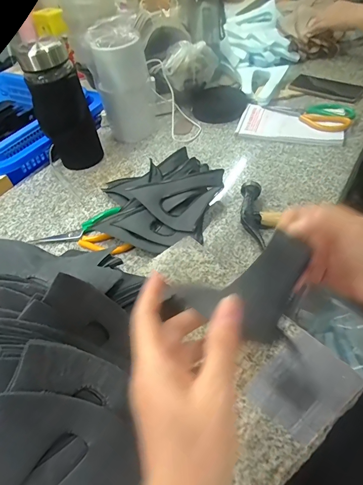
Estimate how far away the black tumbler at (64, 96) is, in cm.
65.9
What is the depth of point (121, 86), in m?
0.668
